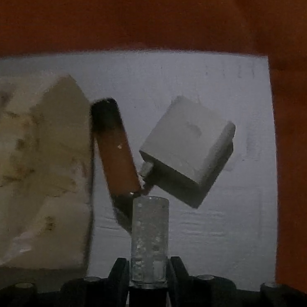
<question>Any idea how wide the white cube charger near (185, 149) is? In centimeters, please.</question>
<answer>Approx. 6.0 centimeters</answer>
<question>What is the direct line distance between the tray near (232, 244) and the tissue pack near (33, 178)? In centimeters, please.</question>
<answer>Approx. 16.3 centimeters</answer>
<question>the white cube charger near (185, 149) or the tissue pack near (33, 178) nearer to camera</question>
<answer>The tissue pack</answer>
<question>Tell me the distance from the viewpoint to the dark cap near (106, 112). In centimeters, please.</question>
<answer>Approx. 26.3 centimeters</answer>
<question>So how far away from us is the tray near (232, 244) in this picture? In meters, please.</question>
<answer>Approx. 0.250 meters</answer>
